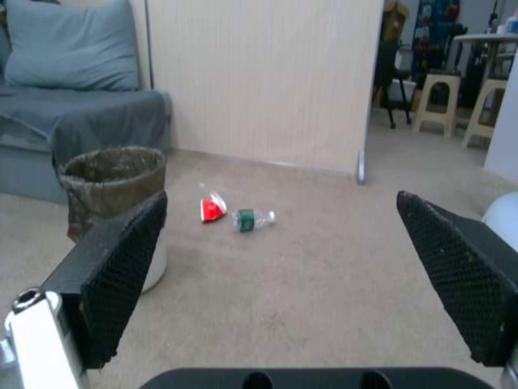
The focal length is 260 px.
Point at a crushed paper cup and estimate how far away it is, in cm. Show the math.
Pixel: (213, 209)
Edges: (201, 212), (223, 200)
Size in the image = sqrt((223 - 201)^2 + (212 - 200)^2) = 25 px
True size: about 9.6 cm
Distance from the camera = focal length * true size / size in the image = 260 * 9.6 / 25 = 99.8 cm
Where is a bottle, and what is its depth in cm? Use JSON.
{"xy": [245, 219], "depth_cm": 93.9}
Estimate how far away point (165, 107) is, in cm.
159.0
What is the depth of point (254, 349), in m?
0.563
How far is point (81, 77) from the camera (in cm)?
140.8
